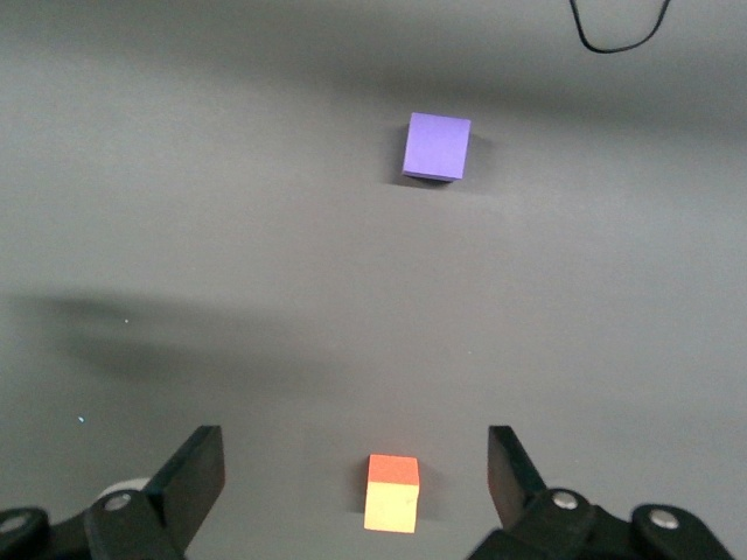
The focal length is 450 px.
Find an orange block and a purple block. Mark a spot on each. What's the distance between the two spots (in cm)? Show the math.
Orange block: at (392, 492), depth ≈ 52.2 cm
Purple block: at (439, 146), depth ≈ 46.7 cm
Offset in the image plane ≈ 38.8 cm
Depth offset = 52.2 − 46.7 = 5.5 cm
Distance = √(offset in the image plane² + depth offset²) = √(38.8² + 5.5²) = 39.2 cm
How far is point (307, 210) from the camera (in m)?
0.54
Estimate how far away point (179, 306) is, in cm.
55.7
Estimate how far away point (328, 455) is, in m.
0.58
